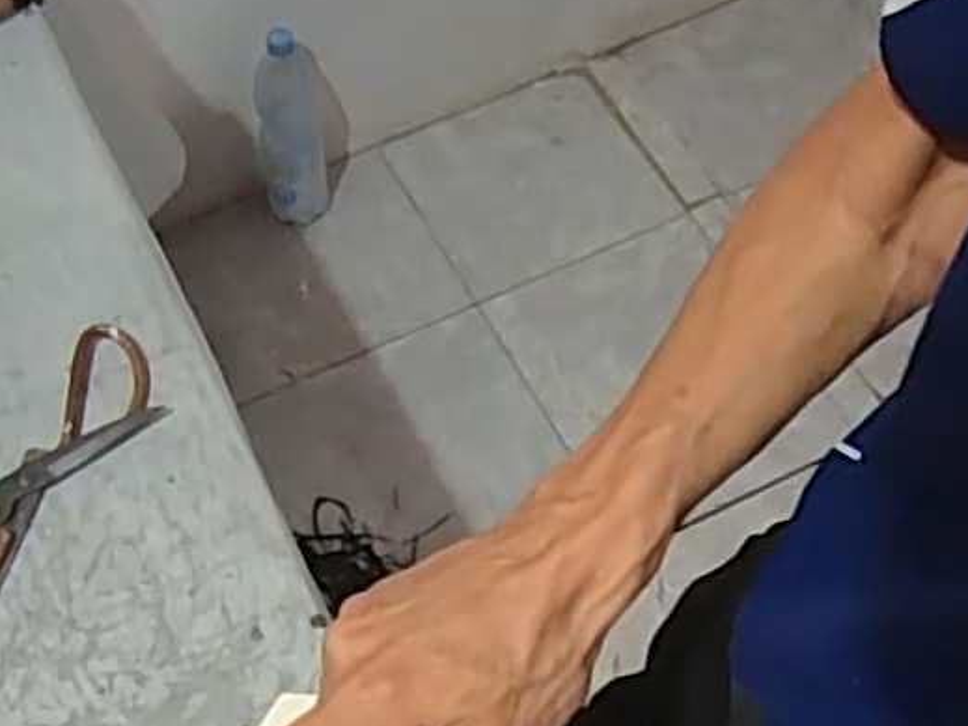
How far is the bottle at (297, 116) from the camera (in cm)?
158.4
